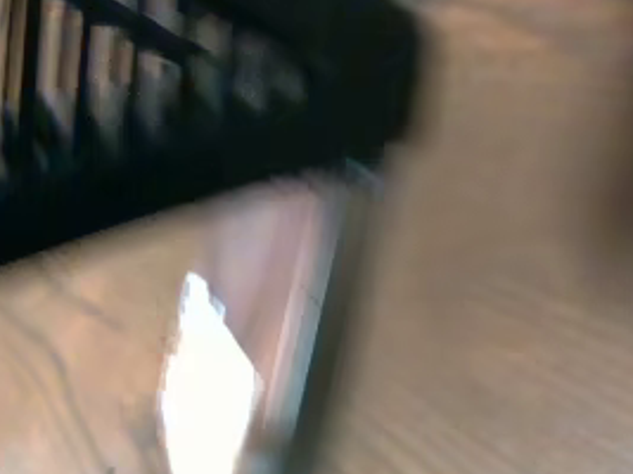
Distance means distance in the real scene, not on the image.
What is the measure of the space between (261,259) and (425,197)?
104mm

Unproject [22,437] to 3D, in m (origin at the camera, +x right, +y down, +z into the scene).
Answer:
(-0.203, 0.139, 0.548)

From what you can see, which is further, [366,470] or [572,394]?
[366,470]

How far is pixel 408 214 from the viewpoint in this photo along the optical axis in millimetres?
287

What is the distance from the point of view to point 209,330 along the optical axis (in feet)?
1.248

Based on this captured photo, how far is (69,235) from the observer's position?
7.6 centimetres

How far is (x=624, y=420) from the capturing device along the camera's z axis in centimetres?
19.6

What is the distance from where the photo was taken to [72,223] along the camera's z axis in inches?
2.97

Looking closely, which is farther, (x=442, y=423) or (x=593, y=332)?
(x=442, y=423)

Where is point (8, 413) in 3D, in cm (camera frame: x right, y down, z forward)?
(-22.6, 13.1, 58.4)

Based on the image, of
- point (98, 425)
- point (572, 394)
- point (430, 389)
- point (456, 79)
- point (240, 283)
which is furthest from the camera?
point (98, 425)

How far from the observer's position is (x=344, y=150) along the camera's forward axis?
3.45 inches

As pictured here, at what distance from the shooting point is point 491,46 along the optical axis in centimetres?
27.6

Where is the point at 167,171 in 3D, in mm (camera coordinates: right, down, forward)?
(-14, -6, 77)

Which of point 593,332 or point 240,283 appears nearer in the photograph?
point 593,332

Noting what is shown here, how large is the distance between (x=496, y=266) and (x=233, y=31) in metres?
0.182

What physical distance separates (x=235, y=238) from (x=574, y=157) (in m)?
0.196

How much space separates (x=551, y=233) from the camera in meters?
0.232

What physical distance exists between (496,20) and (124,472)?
0.967 ft

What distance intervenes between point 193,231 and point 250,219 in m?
0.058

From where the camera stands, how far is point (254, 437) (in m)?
0.328

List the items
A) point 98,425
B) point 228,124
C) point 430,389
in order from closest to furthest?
point 228,124
point 430,389
point 98,425

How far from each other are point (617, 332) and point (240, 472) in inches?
7.25
